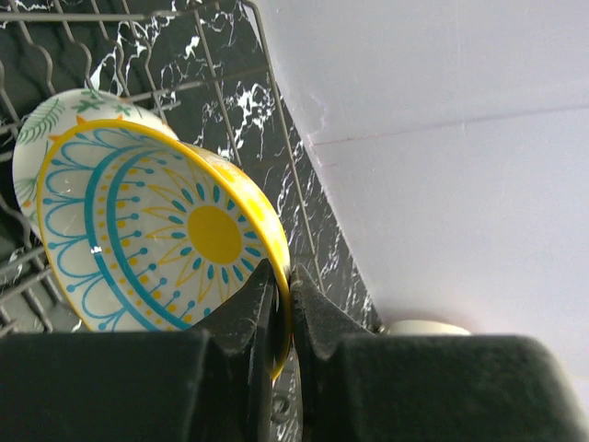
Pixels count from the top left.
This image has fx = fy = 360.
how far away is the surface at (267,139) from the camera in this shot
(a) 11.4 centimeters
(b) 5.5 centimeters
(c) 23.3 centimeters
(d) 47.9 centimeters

(d) 47.9 centimeters

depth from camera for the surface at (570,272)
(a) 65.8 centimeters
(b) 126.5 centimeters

(a) 65.8 centimeters

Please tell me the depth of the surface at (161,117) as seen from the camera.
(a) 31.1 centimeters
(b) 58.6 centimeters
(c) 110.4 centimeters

(a) 31.1 centimeters

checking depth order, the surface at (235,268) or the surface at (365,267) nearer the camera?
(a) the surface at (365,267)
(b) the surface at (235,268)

(b) the surface at (235,268)

